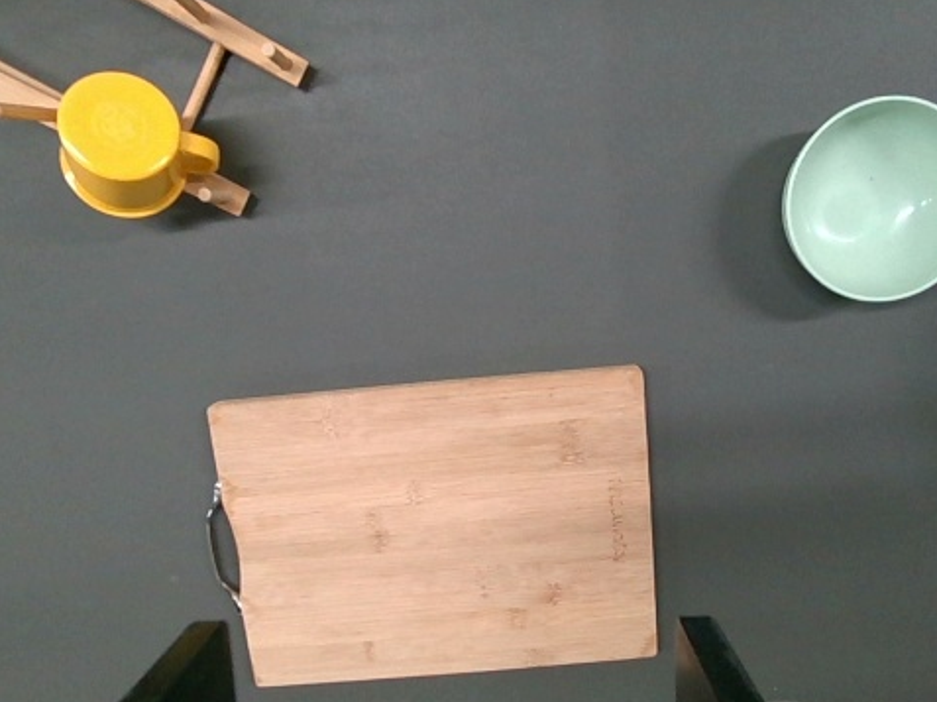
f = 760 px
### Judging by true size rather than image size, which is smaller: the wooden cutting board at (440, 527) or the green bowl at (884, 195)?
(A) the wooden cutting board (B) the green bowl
(B) the green bowl

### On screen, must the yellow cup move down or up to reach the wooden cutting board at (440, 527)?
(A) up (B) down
(B) down

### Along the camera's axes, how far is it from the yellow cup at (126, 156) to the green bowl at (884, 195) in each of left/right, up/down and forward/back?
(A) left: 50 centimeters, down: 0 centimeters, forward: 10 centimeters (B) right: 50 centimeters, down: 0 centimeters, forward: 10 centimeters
(B) right: 50 centimeters, down: 0 centimeters, forward: 10 centimeters

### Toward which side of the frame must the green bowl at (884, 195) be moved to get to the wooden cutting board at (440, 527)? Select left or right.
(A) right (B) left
(B) left

